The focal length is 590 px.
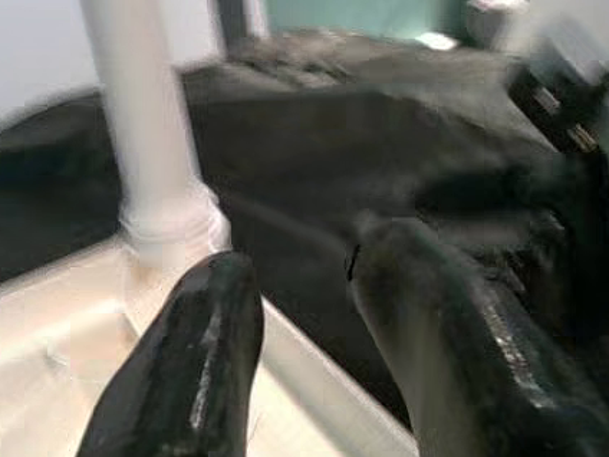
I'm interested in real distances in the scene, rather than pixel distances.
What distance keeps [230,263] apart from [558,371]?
0.05 m

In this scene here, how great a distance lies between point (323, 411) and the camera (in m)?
0.22

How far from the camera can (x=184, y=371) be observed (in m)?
0.07

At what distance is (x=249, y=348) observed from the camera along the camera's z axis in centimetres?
8.2

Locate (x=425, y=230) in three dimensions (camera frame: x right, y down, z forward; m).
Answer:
(0.019, 0.000, 0.093)

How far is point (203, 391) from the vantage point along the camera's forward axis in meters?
0.06

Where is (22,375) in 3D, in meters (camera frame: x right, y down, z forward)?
(-0.116, 0.061, 0.232)

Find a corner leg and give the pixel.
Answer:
(138,112)

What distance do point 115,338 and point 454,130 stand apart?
26.4 cm

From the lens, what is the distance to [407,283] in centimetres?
8.3

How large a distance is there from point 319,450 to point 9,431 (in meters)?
0.12

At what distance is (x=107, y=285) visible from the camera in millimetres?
277

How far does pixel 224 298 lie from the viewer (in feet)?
0.26

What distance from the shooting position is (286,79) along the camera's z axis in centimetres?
51.5
